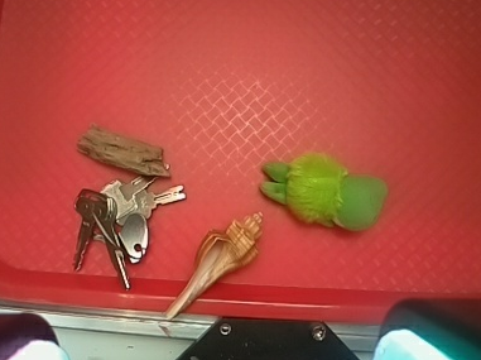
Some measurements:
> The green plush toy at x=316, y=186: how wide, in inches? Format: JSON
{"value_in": 1.7}
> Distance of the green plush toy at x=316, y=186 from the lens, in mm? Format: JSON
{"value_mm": 263}
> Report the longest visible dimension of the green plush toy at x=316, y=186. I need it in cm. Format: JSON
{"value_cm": 8.1}
